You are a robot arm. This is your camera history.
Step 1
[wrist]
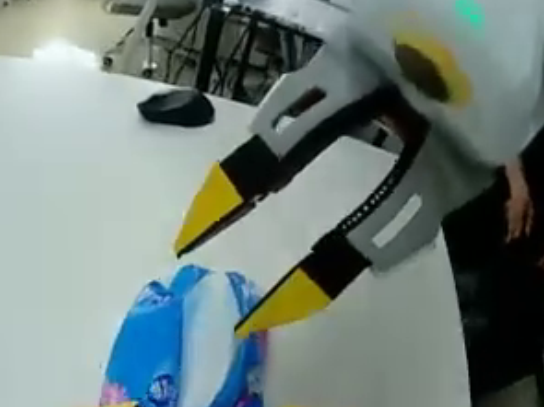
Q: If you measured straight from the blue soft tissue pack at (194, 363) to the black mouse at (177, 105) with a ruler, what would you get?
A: 35.4cm.
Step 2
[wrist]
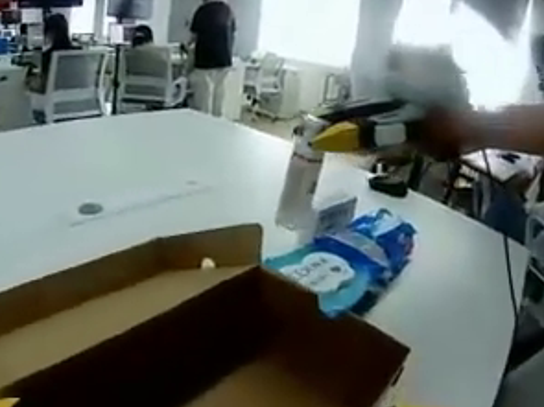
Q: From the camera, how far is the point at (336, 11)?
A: 447.9cm.
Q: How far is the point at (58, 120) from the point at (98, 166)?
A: 198.4cm.
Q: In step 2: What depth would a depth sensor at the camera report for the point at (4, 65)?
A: 235.1cm.
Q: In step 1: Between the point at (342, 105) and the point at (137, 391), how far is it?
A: 17.9cm.
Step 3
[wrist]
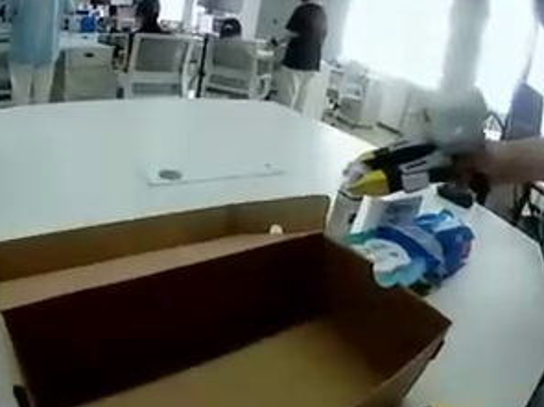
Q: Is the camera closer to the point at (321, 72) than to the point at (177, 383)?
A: Nope.
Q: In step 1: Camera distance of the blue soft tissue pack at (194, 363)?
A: 20.2cm.
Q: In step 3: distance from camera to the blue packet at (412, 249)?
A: 50.4cm.
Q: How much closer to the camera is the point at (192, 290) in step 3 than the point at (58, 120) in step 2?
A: 201.8cm.
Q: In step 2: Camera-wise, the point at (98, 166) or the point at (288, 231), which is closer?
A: The point at (288, 231).
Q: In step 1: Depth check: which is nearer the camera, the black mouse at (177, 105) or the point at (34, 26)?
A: The black mouse at (177, 105).
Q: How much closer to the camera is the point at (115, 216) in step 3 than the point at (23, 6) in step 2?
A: 178.5cm.
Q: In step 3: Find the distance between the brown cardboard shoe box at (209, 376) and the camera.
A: 29.2cm.
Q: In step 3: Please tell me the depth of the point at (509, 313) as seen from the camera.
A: 47.6cm.
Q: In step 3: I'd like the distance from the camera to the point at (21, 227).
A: 41.2cm.
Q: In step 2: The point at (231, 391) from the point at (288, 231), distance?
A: 32.9cm.
